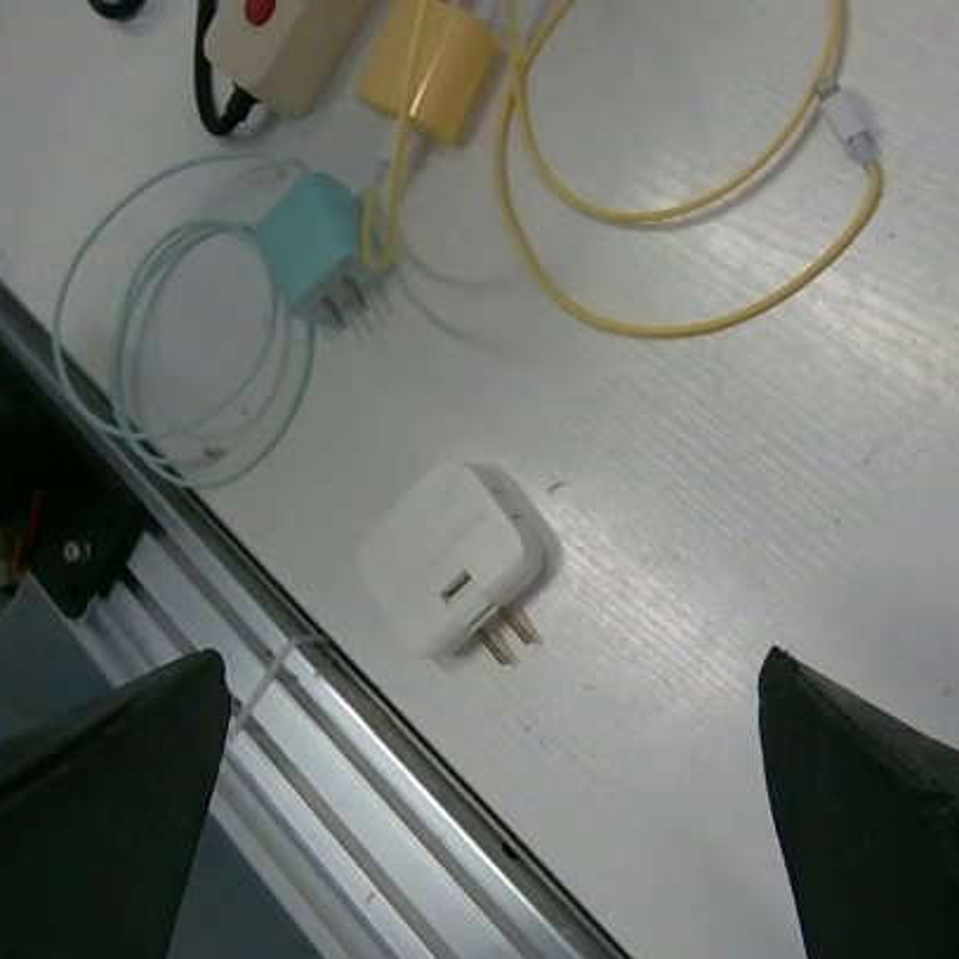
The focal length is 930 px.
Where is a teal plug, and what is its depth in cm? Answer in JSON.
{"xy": [309, 229], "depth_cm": 36.7}
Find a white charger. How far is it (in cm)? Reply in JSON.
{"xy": [458, 552], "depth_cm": 34.0}
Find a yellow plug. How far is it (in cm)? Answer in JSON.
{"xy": [458, 45], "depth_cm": 34.3}
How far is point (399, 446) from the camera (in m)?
0.373
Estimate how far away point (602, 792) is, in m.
0.324
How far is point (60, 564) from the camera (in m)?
0.455
